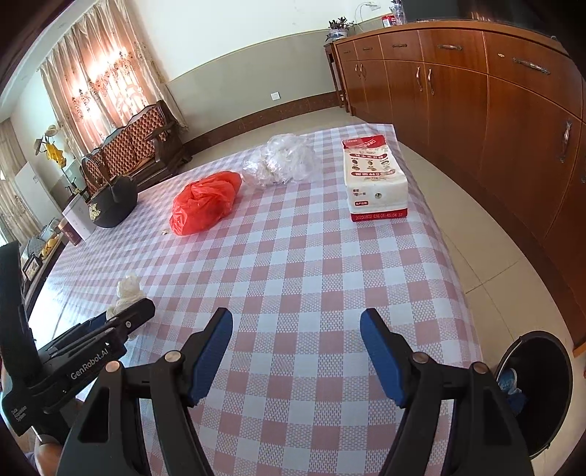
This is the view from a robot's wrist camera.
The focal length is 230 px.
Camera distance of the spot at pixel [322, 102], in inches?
The camera is 84.2 in from the spot at pixel [322, 102].
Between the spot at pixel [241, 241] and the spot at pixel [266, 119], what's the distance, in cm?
Roughly 251.6 cm.
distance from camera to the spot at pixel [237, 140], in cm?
Estimated at 217.1 cm.
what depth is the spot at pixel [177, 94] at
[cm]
The depth is 178.8 cm.
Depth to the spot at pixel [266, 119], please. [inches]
87.3 in or so.
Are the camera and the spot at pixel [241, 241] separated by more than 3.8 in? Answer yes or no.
Yes
